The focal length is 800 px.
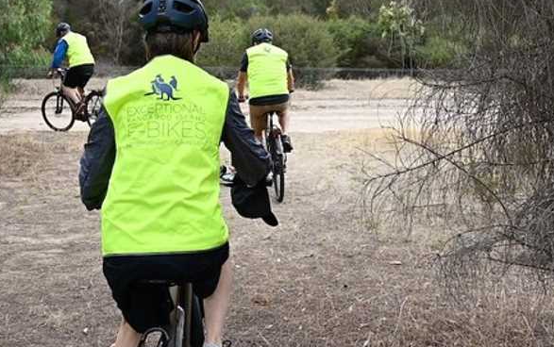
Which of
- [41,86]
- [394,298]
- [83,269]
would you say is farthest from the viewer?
[41,86]

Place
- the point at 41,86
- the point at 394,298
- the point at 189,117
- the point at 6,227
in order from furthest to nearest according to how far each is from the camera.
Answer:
the point at 41,86, the point at 6,227, the point at 394,298, the point at 189,117

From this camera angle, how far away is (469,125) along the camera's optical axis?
12.0 feet

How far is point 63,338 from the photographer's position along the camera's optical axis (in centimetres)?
504

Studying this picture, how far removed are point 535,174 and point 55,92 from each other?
1439cm

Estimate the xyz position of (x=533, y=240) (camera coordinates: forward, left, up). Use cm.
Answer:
(330, -106, -28)

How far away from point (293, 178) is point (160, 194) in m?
8.20

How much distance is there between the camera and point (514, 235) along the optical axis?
3495 millimetres

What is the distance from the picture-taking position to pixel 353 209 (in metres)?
8.42

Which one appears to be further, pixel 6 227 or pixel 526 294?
pixel 6 227

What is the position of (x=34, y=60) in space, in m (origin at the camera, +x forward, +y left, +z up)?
(26.84, 8.19, 3.81)

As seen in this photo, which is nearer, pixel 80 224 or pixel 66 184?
pixel 80 224

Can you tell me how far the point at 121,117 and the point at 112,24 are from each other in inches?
1280

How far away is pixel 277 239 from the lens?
7448mm

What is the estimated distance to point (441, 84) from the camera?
385 cm

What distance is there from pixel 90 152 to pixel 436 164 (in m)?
1.61

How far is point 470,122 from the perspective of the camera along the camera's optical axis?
367 centimetres

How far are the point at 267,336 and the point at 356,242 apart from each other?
244cm

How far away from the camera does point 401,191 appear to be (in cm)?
389

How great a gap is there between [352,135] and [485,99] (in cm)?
1229

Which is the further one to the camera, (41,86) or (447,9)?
(41,86)

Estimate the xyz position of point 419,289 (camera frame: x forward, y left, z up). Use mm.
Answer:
(5716, -1015, -822)

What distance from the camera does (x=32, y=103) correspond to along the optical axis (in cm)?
2292
